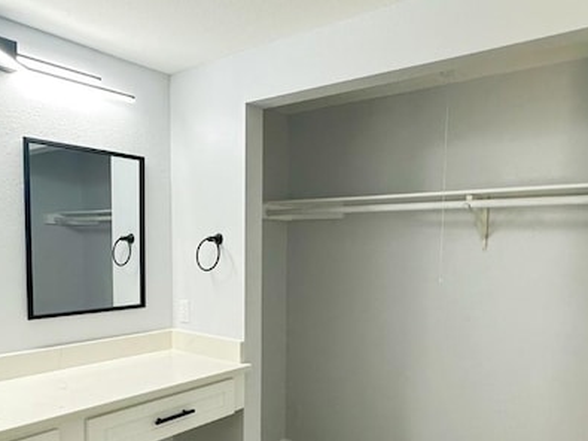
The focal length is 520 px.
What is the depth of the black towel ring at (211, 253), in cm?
260.7
